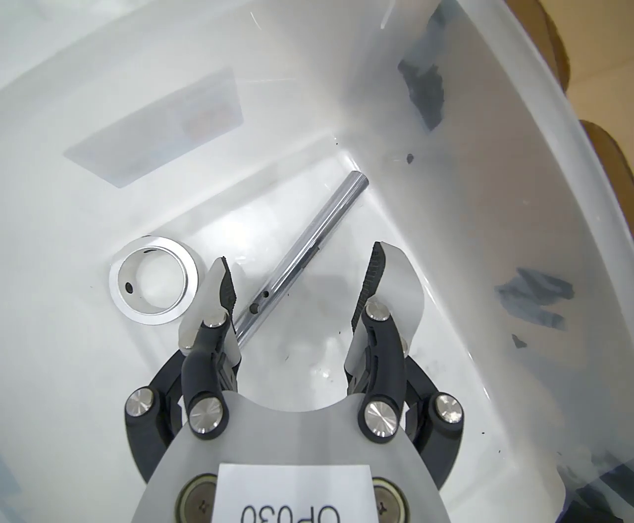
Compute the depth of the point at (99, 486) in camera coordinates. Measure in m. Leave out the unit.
0.141
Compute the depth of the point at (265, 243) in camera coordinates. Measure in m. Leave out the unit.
0.149
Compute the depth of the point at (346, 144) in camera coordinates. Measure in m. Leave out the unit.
0.150
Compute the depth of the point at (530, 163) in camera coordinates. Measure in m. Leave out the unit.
0.068
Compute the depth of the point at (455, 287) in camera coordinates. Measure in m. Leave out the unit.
0.135
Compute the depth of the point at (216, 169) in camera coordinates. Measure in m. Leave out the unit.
0.146
